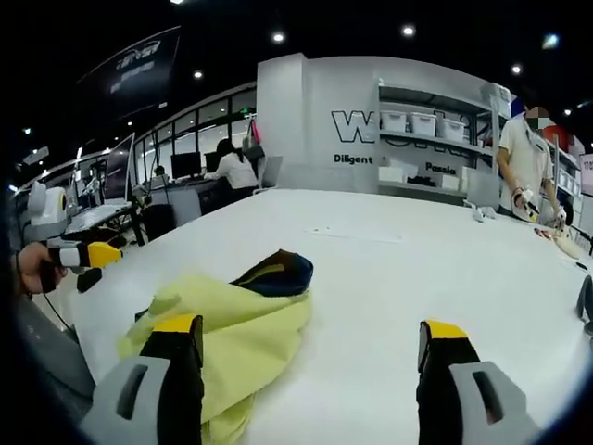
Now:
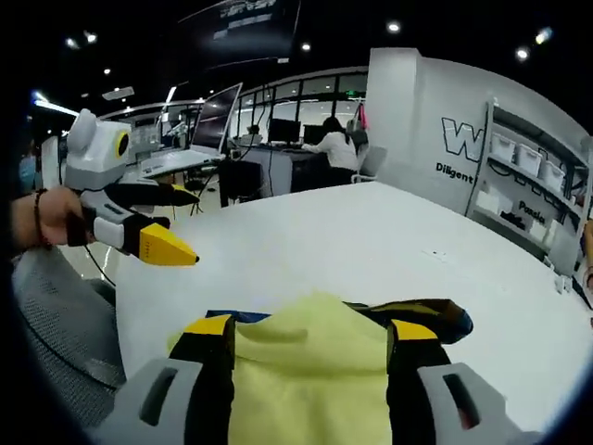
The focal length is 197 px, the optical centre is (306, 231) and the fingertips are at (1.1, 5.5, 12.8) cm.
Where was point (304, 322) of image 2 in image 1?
[176, 289]
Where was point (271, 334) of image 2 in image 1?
[162, 305]
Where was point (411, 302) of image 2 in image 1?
[263, 265]
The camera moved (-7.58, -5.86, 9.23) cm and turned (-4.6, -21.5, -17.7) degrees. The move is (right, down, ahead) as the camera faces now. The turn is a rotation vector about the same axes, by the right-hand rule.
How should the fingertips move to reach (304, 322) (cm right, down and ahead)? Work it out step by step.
Same point in image 1: (176, 289)
Lens distortion: large, but it mostly cancels out here
With the camera's turn undone = (176, 289) rotated by (4.6, 21.5, 17.7) degrees = (258, 240)
Disparity in y = 240 - 322 = -82 px
Pixels from centre = 240 - 231 = 9 px
Depth = (focal length * move down - pixels from centre * move ahead) / disparity = (197 * (-5.86) - 9 * 9.23) / (-82) = (-1154.42 - 83.07) / (-82) = -1237.49 / (-82) = 15.1 cm
Right of the camera ~ -0.2 cm
Down from the camera ~ 7.5 cm
Offset = (right, down, depth) - fingertips = (-0.2, 7.5, 15.1) - (1.1, 5.5, 12.8) = (-1.3, 2.0, 2.3) cm
Is that point where the fingertips would close? no
